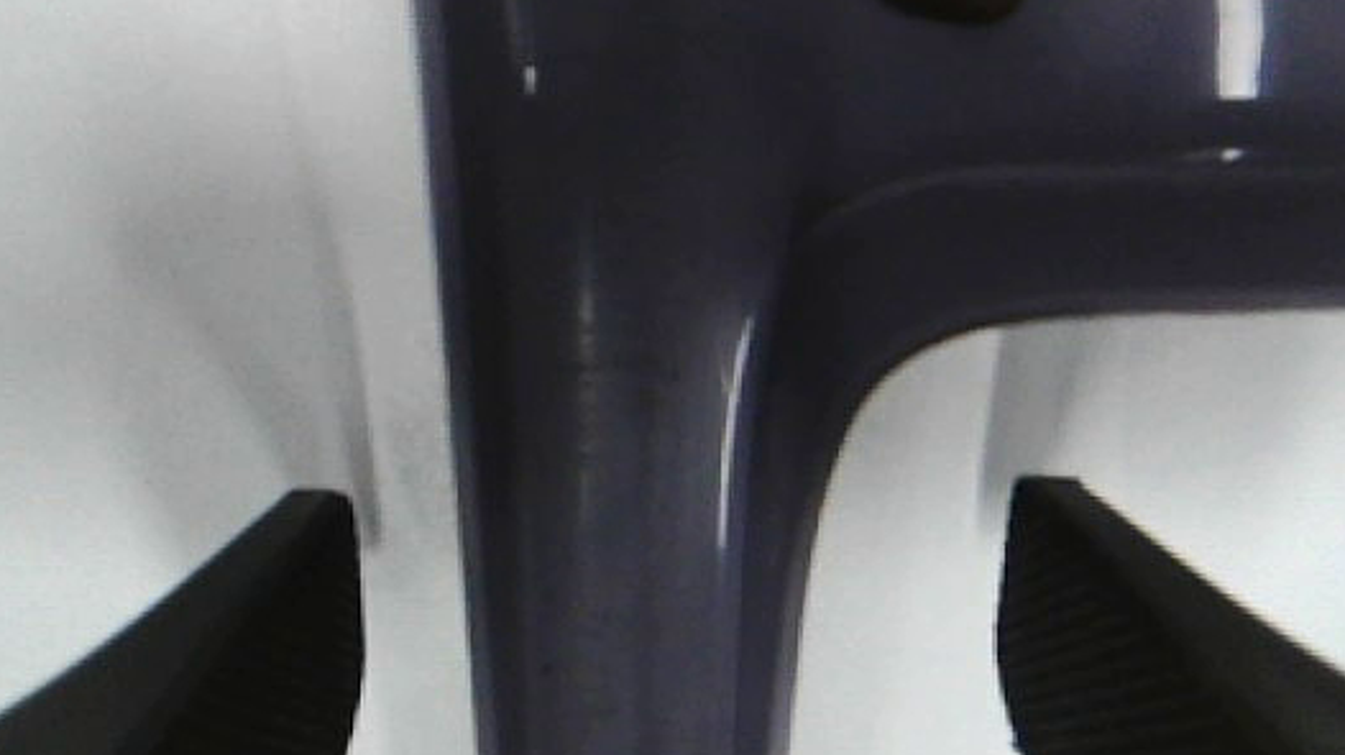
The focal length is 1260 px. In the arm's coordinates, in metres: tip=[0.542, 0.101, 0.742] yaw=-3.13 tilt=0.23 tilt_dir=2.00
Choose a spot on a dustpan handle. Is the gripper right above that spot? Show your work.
Dustpan handle: at (632, 531)
Spot straight below the gripper: (662, 481)
Error right in the picture ≈ -0.003 m
Error up in the picture ≈ -0.006 m
Picture right, in the arm's axes = (cos(yaw), sin(yaw)) = (cos(-3.13), sin(-3.13)) = (-1.000, -0.012)
Picture up, in the arm's axes = (-sin(yaw), cos(yaw)) = (0.012, -1.000)
Move = error right × picture right + error up × picture up = -0.003 × (-1.000, -0.012) + (-0.006) × (0.012, -1.000) = (0.003, 0.006) m
New position = tip + move = (0.542, 0.101) + (0.003, 0.006) = (0.545, 0.107) m
Distance to move = √(0.003² + 0.006²) = 0.007 m
Lined up (within 0.02 m)? 0.007 < 0.02, so yes
